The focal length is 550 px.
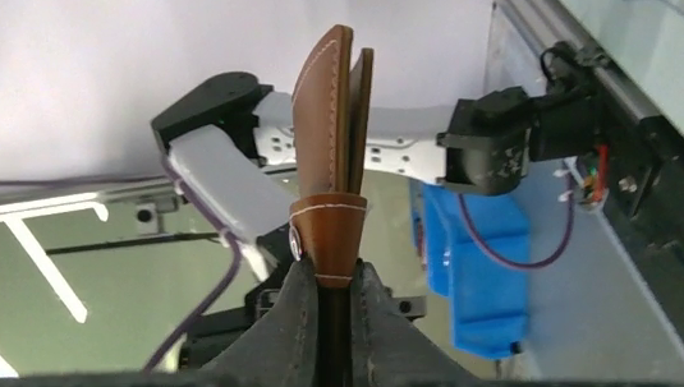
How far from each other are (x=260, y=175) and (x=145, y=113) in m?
0.435

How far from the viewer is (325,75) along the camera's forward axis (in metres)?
0.134

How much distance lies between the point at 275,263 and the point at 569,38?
38.6cm

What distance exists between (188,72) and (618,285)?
2.016ft

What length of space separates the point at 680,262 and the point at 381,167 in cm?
26.1

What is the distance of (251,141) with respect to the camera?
570mm

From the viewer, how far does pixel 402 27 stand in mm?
784

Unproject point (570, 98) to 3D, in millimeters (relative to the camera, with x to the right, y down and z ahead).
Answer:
(208, -86, 500)

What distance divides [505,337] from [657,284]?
39.3cm

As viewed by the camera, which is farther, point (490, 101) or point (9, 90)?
point (9, 90)

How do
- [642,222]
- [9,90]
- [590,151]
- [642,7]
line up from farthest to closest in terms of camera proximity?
[9,90] → [590,151] → [642,222] → [642,7]

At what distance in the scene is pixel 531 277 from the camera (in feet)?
2.549

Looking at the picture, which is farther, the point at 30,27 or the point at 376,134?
the point at 30,27

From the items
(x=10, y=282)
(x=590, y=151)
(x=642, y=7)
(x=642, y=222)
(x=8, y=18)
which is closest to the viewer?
(x=642, y=7)

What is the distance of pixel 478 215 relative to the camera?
763mm

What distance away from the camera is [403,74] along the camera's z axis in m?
0.841

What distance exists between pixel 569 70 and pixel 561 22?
0.224 ft

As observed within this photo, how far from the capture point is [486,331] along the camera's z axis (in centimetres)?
81.0

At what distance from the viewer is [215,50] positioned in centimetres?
77.4

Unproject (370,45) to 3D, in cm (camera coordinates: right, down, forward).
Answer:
(4.0, -21.4, 79.8)

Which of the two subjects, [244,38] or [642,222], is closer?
[642,222]

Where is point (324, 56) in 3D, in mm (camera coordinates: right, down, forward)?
(-4, -34, 136)

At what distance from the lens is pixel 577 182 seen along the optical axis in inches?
23.26
